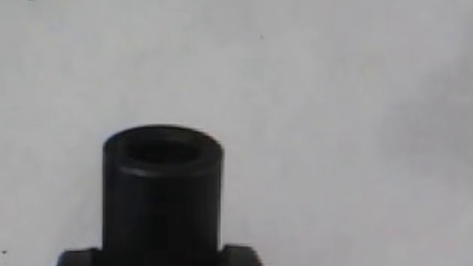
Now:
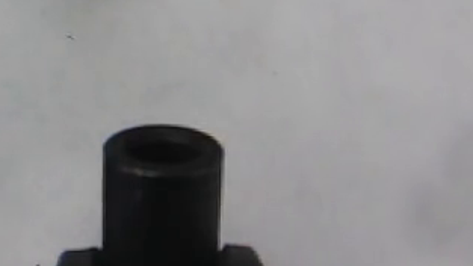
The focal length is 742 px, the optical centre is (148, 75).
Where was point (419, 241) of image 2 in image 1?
[419, 213]
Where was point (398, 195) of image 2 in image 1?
[395, 164]
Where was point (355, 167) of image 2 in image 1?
[348, 134]
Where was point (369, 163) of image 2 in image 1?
[363, 130]
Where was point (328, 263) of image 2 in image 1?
[320, 241]
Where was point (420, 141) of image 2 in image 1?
[421, 103]
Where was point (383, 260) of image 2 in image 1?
[379, 236]
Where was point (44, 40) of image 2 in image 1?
out of view
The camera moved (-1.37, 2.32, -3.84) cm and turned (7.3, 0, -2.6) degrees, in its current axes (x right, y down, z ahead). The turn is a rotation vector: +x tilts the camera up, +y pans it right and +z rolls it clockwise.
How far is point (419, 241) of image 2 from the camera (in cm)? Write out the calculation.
Match in image 1: (419, 213)
Lens distortion: small
With the camera's turn undone = (419, 213) rotated by (-7.3, 0, 2.6) degrees = (419, 326)
Shift in y = 326 - 241 = 85 px
Pixels from centre = 326 - 75 = 251 px
Depth = (focal length · move down - pixels from centre · move ahead) / shift = (742 · 2.32 - 251 · (-3.84)) / 85 = (1721.44 - (-963.84)) / 85 = 2685.28 / 85 = 31.6 cm
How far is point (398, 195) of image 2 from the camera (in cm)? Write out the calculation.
Match in image 1: (395, 164)
Lens distortion: small
With the camera's turn undone = (395, 164) rotated by (-7.3, 0, 2.6) degrees = (395, 273)
Shift in y = 273 - 195 = 78 px
Pixels from centre = 273 - 75 = 198 px
Depth = (focal length · move down - pixels from centre · move ahead) / shift = (742 · 2.32 - 198 · (-3.84)) / 78 = (1721.44 - (-760.32)) / 78 = 2481.76 / 78 = 31.8 cm
